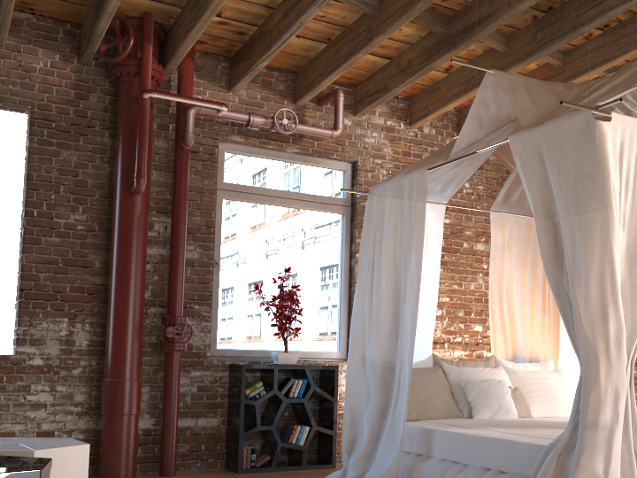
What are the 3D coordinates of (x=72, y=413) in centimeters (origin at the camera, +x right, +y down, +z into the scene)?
(-179, 129, 582)

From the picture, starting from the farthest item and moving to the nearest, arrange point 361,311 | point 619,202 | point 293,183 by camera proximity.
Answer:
point 293,183 > point 361,311 > point 619,202

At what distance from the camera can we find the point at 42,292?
5851mm

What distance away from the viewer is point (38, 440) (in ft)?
12.1

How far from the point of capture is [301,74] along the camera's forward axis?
22.4 ft

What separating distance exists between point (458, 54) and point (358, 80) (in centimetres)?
99

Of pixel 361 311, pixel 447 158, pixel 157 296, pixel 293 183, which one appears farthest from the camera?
pixel 293 183

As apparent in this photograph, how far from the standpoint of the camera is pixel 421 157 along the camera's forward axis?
7.43 meters

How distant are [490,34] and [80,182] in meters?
3.29

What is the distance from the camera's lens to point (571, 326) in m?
3.74

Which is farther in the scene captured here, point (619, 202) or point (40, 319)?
point (40, 319)

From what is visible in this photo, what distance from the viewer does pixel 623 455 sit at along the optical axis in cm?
348

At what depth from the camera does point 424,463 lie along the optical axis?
4.61 m

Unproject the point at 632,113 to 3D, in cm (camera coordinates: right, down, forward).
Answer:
(162, -65, 399)

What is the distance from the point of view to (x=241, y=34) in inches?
247

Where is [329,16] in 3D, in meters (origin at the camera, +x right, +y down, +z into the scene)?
(0.08, -1.64, 5.95)

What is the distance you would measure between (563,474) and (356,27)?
12.2ft

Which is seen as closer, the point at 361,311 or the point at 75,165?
the point at 361,311

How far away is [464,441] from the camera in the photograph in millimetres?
4345

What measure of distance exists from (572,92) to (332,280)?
9.95ft

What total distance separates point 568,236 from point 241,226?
347 cm

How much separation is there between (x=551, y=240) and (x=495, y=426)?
4.68 ft

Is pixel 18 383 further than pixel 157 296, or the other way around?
pixel 157 296
